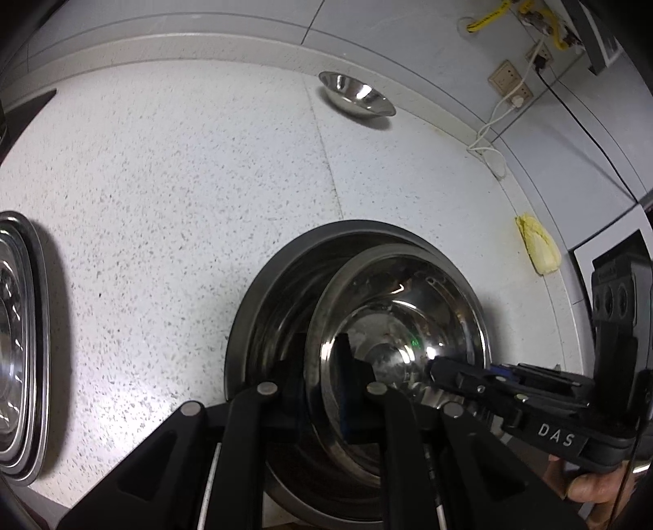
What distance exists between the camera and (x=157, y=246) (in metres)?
0.14

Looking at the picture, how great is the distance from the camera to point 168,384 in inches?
4.29

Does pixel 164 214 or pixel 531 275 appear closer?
pixel 164 214

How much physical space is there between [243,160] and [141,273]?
5.02 inches

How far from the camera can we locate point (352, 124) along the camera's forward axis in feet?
0.97

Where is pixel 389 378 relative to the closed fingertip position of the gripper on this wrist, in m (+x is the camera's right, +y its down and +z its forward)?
(0.045, 0.035, 0.024)

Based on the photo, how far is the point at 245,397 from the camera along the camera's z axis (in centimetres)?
7.2

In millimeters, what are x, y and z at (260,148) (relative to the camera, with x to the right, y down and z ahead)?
(-59, -118, 209)

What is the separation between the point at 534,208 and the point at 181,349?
0.72 metres

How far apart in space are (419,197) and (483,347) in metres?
0.20

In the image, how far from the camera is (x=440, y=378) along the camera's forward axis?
13.4 centimetres

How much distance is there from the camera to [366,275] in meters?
0.14

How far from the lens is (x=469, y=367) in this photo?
122mm

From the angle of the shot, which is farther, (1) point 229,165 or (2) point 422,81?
(2) point 422,81

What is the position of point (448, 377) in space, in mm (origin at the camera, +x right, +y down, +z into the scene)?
(75, 62, 129)

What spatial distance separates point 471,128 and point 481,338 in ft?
1.98

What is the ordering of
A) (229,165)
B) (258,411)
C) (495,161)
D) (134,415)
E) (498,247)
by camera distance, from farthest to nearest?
(495,161)
(498,247)
(229,165)
(134,415)
(258,411)

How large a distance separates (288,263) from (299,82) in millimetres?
358

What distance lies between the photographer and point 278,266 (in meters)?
0.11

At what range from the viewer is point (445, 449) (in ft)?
0.18

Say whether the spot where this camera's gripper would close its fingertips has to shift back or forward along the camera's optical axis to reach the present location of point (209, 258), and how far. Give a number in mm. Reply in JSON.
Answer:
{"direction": "forward", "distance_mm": 19}

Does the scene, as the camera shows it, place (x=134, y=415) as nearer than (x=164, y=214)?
Yes

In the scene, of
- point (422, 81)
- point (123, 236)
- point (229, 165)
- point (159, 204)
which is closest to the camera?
point (123, 236)

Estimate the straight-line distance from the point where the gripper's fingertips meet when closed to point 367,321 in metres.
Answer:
0.04

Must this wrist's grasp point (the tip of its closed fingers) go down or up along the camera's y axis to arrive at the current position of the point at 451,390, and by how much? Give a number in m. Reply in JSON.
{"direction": "down", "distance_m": 0.034}

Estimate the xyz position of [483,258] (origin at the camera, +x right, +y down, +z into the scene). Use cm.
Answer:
(21.7, -2.2, 29.3)

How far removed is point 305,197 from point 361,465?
193 millimetres
